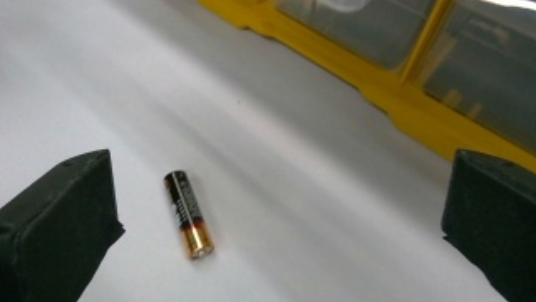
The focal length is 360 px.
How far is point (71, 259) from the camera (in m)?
0.07
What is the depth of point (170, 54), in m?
0.28
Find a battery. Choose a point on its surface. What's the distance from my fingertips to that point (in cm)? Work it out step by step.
Where the fingertips would meet: at (275, 168), depth ≈ 11.2 cm
Battery: at (185, 203), depth ≈ 19.7 cm
Ahead = object depth - fingertip depth = 19.7 - 11.2 = 8.5 cm
Right of the fingertips ≈ -4.2 cm
Down from the fingertips ≈ 2.5 cm
Total distance = √(ahead² + right² + down²) = √(8.5² + (-4.2)² + 2.5²) = 9.8 cm
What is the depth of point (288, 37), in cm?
25.8
